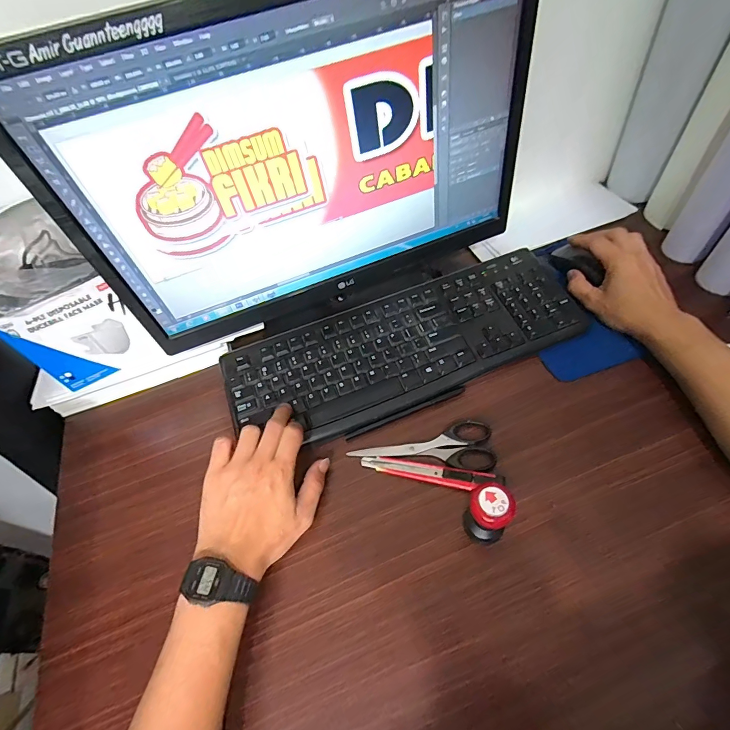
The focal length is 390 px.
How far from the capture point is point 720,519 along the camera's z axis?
1.121 feet

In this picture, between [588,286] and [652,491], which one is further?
[588,286]

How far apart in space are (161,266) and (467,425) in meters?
0.348

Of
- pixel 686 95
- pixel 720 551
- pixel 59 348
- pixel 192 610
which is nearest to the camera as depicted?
pixel 192 610

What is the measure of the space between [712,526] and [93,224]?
0.599 metres

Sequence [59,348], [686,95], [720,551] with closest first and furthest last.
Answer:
1. [720,551]
2. [59,348]
3. [686,95]

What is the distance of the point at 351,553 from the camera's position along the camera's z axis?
362 mm

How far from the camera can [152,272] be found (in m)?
0.374

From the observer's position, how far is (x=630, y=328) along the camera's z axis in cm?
45.0

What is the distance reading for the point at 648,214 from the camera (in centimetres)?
59.1

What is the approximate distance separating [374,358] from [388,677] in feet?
1.000

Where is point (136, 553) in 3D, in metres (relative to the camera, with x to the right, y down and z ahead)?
(-0.231, 0.191, 0.392)

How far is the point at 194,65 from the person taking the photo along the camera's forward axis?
0.924ft

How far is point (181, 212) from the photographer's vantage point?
13.62 inches

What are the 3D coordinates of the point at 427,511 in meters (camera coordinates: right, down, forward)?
(0.061, 0.143, 0.375)

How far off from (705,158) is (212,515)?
27.16 inches

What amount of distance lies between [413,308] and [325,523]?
27.7 centimetres

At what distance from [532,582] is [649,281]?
1.166 ft

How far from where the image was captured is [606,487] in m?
0.377

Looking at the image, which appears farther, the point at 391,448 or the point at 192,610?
the point at 391,448

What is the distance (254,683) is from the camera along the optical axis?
0.316 meters

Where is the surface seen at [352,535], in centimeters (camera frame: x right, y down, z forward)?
(-1.2, 16.5, 37.2)
